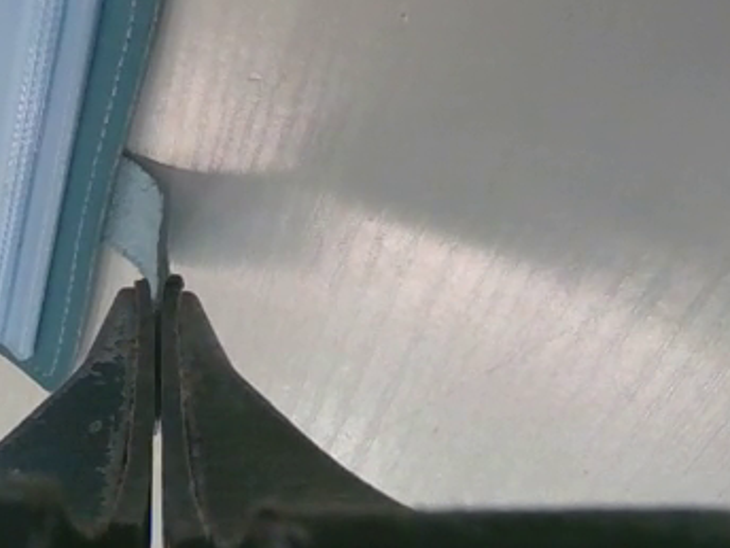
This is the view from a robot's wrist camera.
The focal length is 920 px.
- How far are the surface at (x=329, y=364) and the surface at (x=529, y=493) from each other (cm)?
- 4.2 cm.
- How far is the surface at (x=329, y=364) from me, looking through this camera (cm)?
- 18.1 cm.
- In this picture, how far from the camera is the surface at (x=94, y=24) (cm)?
- 15.5 cm.
- Roughly how far is the surface at (x=650, y=28) from the surface at (x=559, y=151) in the actual scene (cm)?
- 2.2 cm.
- Give me the depth of the surface at (x=650, y=28). In cm, please.
- 13.7 cm.
